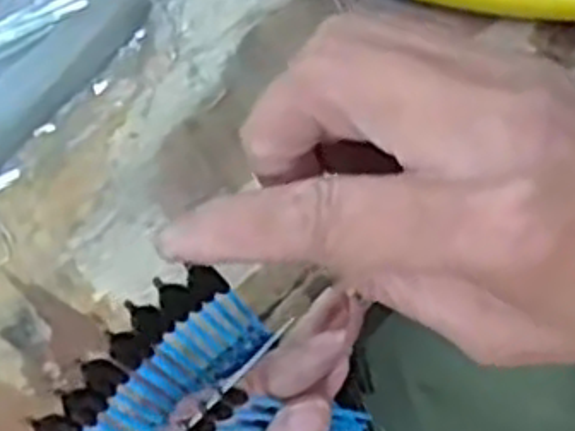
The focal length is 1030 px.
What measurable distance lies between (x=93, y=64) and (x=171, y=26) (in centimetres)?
3.6

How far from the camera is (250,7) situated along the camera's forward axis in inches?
17.38

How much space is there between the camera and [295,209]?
0.737ft

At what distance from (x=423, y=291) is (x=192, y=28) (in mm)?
235

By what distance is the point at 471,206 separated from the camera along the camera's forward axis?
8.35 inches

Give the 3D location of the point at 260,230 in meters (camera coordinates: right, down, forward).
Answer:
(-0.006, 0.003, 0.230)

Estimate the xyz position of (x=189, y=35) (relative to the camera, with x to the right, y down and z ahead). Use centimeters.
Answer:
(-4.1, -7.6, 44.1)

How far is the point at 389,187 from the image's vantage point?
22.2 cm

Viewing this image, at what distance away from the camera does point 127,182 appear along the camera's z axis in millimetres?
420

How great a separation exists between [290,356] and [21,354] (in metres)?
0.16

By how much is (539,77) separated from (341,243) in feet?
0.20

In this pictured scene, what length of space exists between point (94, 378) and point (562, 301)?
0.11m

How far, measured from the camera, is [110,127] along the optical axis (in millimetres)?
431

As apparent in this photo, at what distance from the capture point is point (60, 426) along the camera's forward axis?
256mm

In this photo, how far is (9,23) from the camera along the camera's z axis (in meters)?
0.44

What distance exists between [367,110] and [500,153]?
0.03m

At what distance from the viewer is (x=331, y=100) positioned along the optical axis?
221mm

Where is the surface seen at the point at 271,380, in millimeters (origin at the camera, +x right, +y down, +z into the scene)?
(-4, 44, 275)
